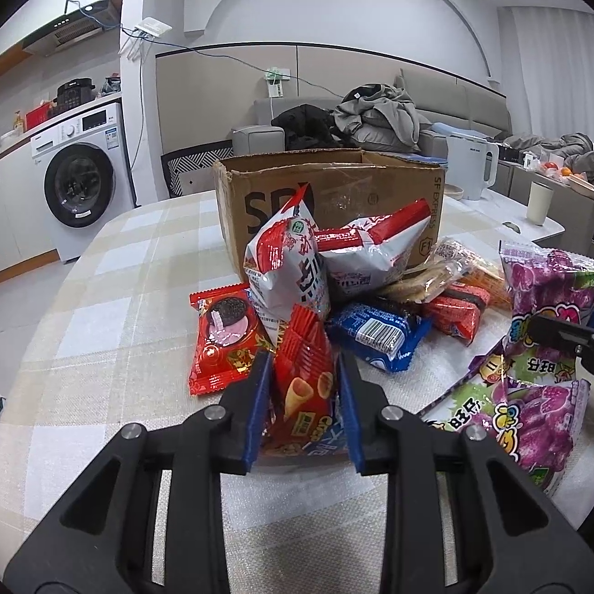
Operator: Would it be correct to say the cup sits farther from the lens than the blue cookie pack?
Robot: Yes.
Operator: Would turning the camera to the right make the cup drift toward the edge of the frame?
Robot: No.
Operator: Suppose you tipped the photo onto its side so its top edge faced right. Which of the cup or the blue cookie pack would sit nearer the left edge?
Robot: The blue cookie pack.
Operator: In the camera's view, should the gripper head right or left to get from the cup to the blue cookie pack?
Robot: Left.
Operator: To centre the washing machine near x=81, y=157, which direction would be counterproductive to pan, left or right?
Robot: Right.
